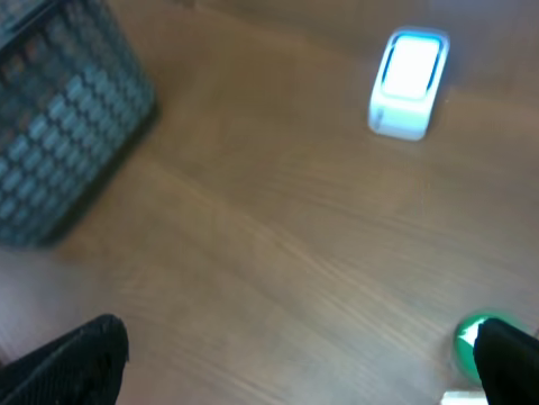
Tell me if the white barcode scanner at x=417, y=46 is wider than 35 millimeters. Return a boolean. True
Estimate the distance between the camera and the white barcode scanner at x=417, y=46. Roughly 531 millimeters
I need the length of the white barcode scanner at x=417, y=46. Roughly 161 millimeters
